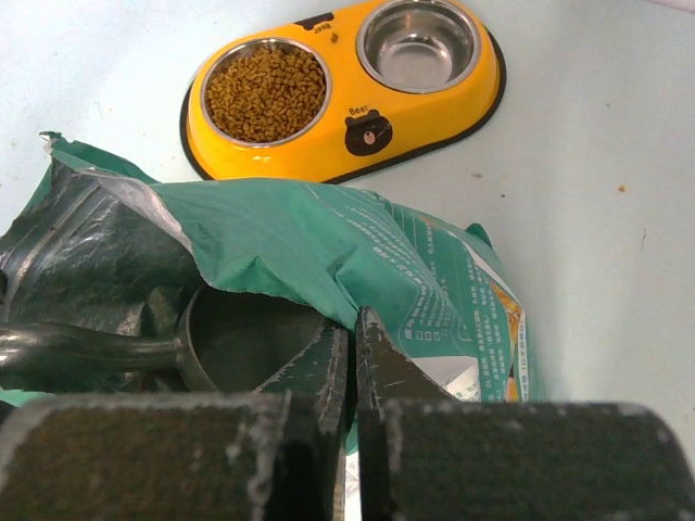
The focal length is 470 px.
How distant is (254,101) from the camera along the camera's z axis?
0.50m

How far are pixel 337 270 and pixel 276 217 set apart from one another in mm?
25

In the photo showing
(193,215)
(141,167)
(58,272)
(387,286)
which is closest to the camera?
(193,215)

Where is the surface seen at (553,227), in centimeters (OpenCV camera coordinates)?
(21.3, -3.4, 47.8)

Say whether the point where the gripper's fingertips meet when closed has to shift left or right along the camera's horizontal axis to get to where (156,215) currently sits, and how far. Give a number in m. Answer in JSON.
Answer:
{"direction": "left", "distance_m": 0.055}

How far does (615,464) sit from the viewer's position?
0.104 ft

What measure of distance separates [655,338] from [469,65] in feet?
1.09

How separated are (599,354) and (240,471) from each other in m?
0.48

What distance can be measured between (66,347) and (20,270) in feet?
0.11

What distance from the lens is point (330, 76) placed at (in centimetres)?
49.4

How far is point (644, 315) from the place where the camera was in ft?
1.46

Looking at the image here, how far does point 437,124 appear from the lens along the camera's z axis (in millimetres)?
497

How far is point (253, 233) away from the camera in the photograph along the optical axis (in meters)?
0.13

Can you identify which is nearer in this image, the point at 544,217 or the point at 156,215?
the point at 156,215

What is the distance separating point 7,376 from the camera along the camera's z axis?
0.17 m

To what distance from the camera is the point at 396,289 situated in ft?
0.52

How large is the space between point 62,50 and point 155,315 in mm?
547

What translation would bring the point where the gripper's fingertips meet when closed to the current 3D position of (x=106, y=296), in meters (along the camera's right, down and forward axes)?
(-0.100, -0.003, 0.041)

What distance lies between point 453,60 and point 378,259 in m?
0.45

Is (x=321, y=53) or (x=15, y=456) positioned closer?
(x=15, y=456)

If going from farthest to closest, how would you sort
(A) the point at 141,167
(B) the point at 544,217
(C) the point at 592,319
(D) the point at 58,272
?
1. (A) the point at 141,167
2. (B) the point at 544,217
3. (C) the point at 592,319
4. (D) the point at 58,272

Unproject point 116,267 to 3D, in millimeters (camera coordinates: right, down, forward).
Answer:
(-92, 3, 186)

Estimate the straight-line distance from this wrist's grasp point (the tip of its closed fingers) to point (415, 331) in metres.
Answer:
0.03

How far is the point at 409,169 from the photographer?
50.7cm

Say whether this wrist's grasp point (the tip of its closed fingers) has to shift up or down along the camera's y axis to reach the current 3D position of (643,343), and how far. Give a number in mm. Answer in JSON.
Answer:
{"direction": "down", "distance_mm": 62}

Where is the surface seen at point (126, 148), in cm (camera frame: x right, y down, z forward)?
(-25.1, -12.8, 53.3)

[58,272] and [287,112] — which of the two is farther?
[287,112]
